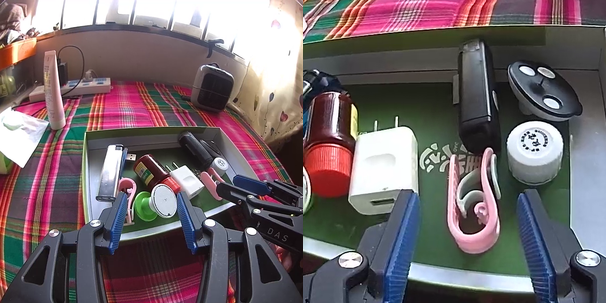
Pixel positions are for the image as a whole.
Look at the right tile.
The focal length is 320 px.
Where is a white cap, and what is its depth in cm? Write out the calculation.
Pixel: (535, 151)
Opposite edges: (506, 153), (563, 153)
Apparent span = 563 - 506 = 57 px
Physical span ≈ 2.6 cm
Distance from the camera = focal length * physical span / apparent span = 320 * 2.6 / 57 = 14.6 cm
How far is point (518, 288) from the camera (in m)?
0.121
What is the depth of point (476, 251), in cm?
12.9
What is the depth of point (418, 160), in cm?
17.5
